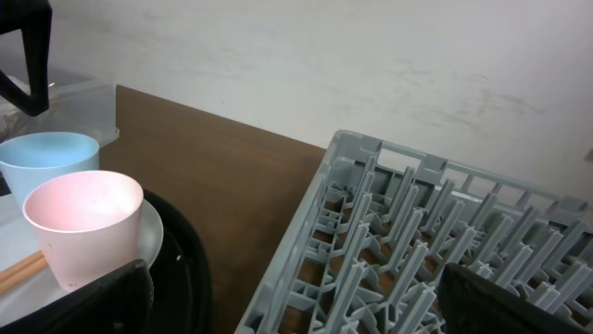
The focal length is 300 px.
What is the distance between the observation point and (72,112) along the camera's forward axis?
39.3 cm

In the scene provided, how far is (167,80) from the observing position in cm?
69.0

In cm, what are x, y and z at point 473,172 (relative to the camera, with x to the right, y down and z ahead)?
(24.0, 0.8, 39.9)

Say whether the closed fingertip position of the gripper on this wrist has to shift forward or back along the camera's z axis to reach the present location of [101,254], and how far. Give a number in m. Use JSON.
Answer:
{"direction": "forward", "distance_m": 0.132}

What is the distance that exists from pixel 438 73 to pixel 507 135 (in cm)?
16.7

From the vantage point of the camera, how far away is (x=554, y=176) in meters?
0.539

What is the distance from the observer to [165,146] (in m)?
0.516

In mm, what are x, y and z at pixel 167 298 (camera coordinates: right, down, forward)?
(-111, 116, 262)

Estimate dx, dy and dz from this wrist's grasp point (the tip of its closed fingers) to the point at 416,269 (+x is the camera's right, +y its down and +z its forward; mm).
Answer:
(109, 57, 171)

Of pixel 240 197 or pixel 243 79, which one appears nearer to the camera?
pixel 240 197

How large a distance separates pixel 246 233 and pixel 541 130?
0.528m

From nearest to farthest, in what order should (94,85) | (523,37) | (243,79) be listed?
1. (94,85)
2. (523,37)
3. (243,79)

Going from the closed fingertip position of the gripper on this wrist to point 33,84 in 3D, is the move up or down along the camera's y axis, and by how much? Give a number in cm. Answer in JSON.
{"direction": "up", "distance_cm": 9.4}

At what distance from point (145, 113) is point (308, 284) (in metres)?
0.504

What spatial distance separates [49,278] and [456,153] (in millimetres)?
620

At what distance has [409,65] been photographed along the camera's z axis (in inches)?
21.01

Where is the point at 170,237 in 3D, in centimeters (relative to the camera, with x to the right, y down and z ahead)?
(-13.3, 7.6, 32.2)

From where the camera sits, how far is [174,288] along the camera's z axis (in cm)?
27.2

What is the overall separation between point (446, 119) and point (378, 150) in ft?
0.762

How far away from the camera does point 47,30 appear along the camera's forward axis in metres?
0.207

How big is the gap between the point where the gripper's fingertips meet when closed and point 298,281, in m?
0.218

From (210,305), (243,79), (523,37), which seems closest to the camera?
(210,305)

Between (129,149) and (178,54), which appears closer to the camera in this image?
(129,149)

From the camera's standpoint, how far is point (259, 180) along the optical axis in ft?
1.576

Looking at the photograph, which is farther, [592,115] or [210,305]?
[592,115]

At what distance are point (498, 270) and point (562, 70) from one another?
373 millimetres

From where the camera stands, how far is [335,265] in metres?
0.329
